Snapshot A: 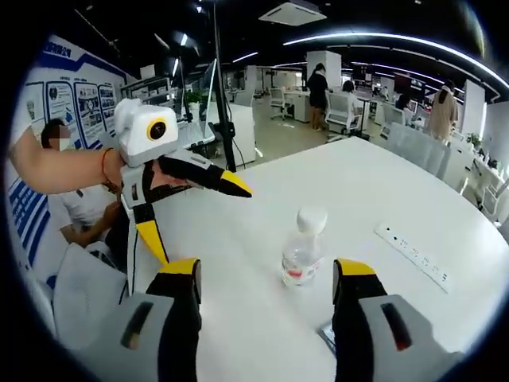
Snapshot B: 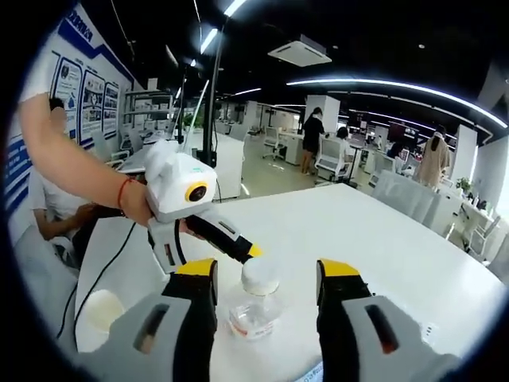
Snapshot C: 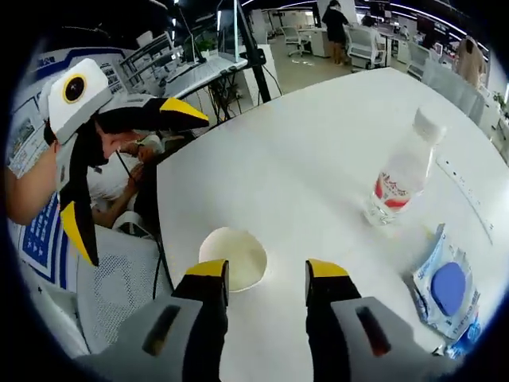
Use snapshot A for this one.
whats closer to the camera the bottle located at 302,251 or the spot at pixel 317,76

Between the spot at pixel 317,76 and the bottle located at 302,251, the nearer to the camera turns out to be the bottle located at 302,251.

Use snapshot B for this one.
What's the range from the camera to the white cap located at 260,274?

The depth at the white cap located at 260,274 is 11.4 cm.

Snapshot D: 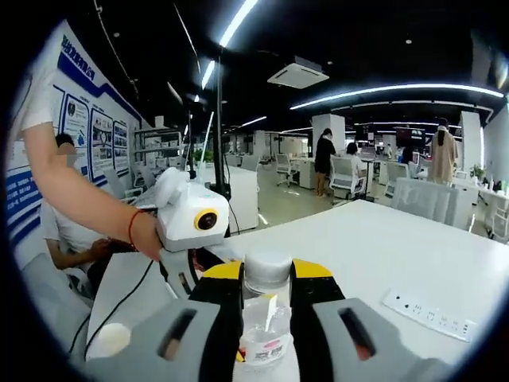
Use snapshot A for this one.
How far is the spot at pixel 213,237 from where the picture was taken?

The spot at pixel 213,237 sits 36.1 cm from the camera.

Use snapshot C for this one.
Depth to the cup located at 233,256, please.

The cup located at 233,256 appears at a camera distance of 15.4 cm.

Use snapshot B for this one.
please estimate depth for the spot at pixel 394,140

The camera sees the spot at pixel 394,140 at a depth of 230.7 cm.

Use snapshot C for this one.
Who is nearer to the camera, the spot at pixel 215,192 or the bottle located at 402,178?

Measured from the camera, the closer of the spot at pixel 215,192 and the bottle located at 402,178 is the bottle located at 402,178.

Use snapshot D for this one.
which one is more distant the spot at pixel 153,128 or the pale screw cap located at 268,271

Of the spot at pixel 153,128 and the pale screw cap located at 268,271, the one sitting further away is the spot at pixel 153,128.

